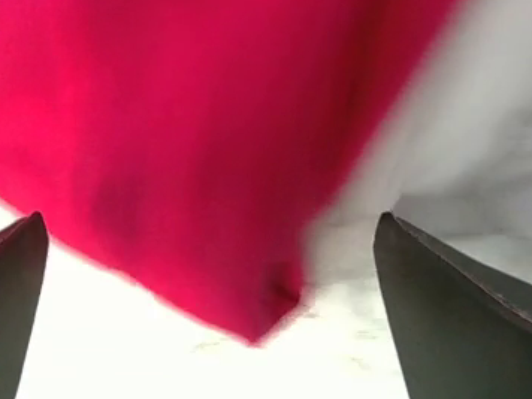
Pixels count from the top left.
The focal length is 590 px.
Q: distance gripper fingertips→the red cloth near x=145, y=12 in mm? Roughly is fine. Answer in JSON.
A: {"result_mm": 62}
